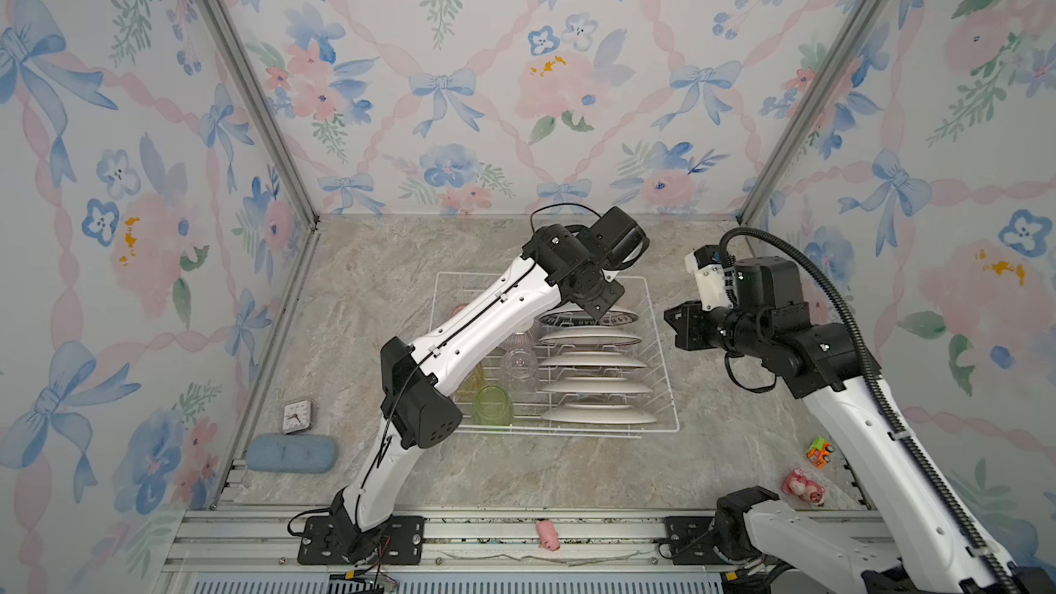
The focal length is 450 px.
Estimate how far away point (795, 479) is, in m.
0.792
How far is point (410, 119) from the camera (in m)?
1.045
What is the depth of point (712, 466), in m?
0.834
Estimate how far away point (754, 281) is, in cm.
54.2
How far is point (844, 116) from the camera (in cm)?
91.9
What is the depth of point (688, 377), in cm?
94.3
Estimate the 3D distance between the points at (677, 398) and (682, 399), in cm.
1.1
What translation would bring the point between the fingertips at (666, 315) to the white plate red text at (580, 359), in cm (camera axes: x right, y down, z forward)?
-12.3, 9.3, 10.6
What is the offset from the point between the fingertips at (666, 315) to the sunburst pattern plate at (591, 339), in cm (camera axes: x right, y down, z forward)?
-8.4, 7.1, 20.0
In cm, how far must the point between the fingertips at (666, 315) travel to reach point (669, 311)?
1.6
